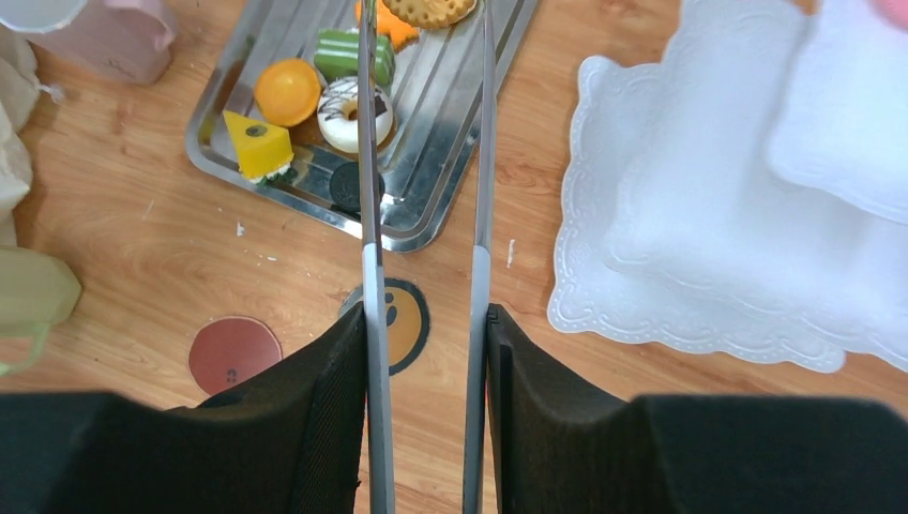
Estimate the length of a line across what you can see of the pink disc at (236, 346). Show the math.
Physical size ≈ 8.2 cm
Edges: (191, 370), (269, 329)
Apparent size = sqrt((269 - 191)^2 + (370 - 329)^2) = 88 px
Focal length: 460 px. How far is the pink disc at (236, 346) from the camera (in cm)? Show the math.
Distance from the camera = focal length * physical size / apparent size = 460 * 8.2 / 88 = 42.9 cm
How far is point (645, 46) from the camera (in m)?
0.431
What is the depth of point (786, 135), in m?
0.158
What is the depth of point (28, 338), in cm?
37.0
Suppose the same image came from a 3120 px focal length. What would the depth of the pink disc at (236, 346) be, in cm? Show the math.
Distance from the camera = focal length * physical size / apparent size = 3120 * 8.2 / 88 = 290.7 cm
